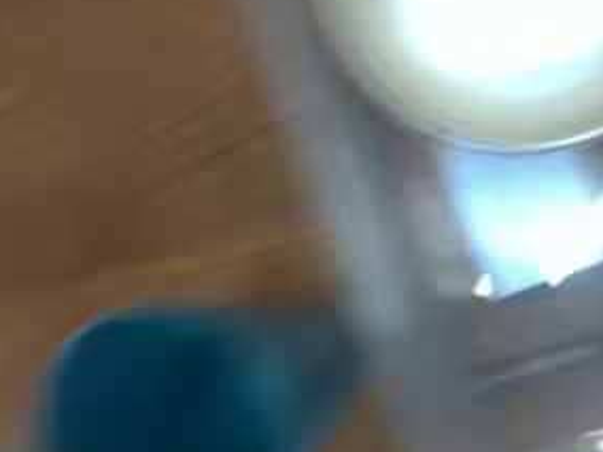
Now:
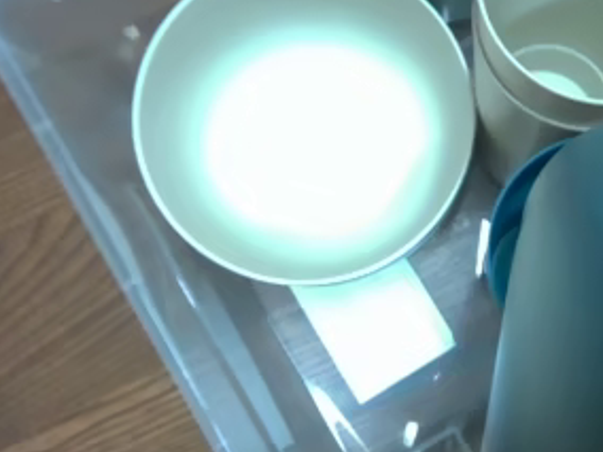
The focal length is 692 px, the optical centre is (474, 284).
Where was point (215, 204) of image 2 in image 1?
[384, 41]
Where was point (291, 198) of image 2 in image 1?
[466, 53]
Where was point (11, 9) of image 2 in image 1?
out of view
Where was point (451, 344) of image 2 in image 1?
out of view
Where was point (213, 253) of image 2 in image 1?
[380, 93]
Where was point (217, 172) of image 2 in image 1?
[391, 6]
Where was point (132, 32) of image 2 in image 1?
out of view
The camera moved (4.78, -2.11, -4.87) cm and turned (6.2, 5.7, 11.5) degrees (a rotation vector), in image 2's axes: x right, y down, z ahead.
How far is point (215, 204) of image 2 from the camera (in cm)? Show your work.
Match in image 1: (384, 41)
Lens distortion: small
Corrected for the turn = (384, 41) rotated by (-6.2, -5.7, -11.5) degrees = (278, 147)
Shift in x = 278 − 215 = 63 px
Pixels from centre = 278 − 474 = -196 px
Depth = (focal length × move right − pixels from centre × move ahead) ÷ shift = (692 × 4.78 − (-196) × (-4.87)) ÷ 63 = (3307.76 − 954.52) ÷ 63 = 2353.24 ÷ 63 = 37.4 cm
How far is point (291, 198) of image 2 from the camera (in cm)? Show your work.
Match in image 1: (466, 53)
Lens distortion: small
Corrected for the turn = (466, 53) rotated by (-6.2, -5.7, -11.5) degrees = (361, 144)
Shift in x = 361 − 291 = 70 px
Pixels from centre = 361 − 474 = -113 px
Depth = (focal length × move right − pixels from centre × move ahead) ÷ shift = (692 × 4.78 − (-113) × (-4.87)) ÷ 70 = (3307.76 − 550.31) ÷ 70 = 2757.45 ÷ 70 = 39.4 cm
